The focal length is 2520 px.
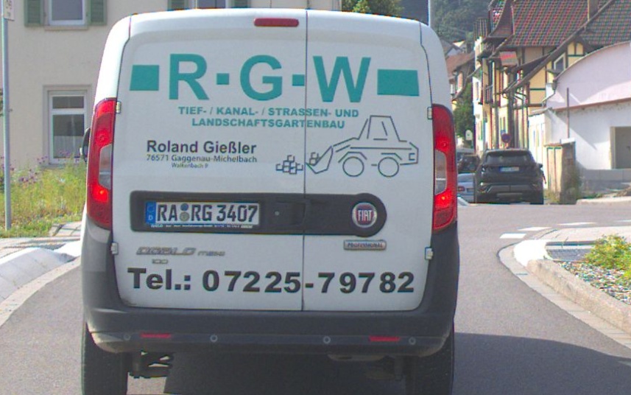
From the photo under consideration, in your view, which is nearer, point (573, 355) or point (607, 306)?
point (573, 355)

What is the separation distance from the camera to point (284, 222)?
10.9 m

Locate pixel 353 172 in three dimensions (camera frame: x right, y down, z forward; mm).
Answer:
(169, -111, 11062)

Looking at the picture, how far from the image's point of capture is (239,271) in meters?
11.0

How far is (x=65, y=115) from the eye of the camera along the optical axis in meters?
74.1

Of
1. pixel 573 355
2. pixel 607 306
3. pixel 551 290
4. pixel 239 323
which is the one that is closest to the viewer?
pixel 239 323

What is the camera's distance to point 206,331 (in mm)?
10948

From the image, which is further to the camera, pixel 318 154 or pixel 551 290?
pixel 551 290

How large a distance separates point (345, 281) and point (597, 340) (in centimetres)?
425

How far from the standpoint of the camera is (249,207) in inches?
436

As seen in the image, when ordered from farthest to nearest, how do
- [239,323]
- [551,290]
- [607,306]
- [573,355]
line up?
1. [551,290]
2. [607,306]
3. [573,355]
4. [239,323]

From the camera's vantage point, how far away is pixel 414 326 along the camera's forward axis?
1097 centimetres

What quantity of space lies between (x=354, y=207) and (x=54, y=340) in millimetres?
3875

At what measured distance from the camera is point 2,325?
15282 mm

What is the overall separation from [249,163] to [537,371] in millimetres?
2856

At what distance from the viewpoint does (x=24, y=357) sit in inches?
530

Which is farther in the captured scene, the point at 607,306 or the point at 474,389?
the point at 607,306

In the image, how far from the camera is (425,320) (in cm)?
1103

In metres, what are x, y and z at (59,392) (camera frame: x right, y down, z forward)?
(-1.20, 0.90, 11.87)

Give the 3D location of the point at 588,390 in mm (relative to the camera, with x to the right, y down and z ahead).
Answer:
(1367, 957, 12638)

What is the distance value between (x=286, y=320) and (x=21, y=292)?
23.1 ft

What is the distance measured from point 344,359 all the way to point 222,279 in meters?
0.63

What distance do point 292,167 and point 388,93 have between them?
1.75 feet
